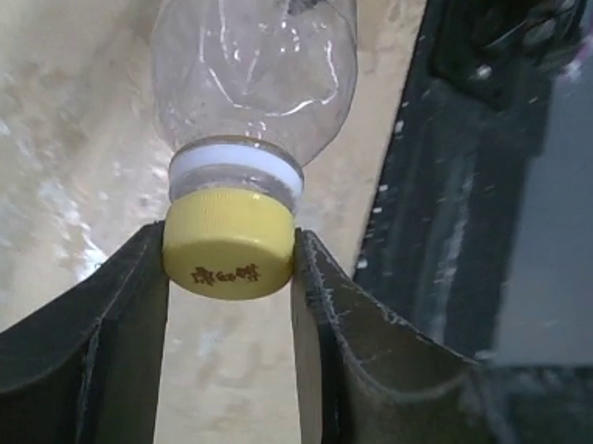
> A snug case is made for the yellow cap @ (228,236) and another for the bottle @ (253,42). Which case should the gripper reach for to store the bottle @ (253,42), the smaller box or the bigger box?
The bigger box.
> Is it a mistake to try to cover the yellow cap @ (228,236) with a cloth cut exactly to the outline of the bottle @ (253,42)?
No.
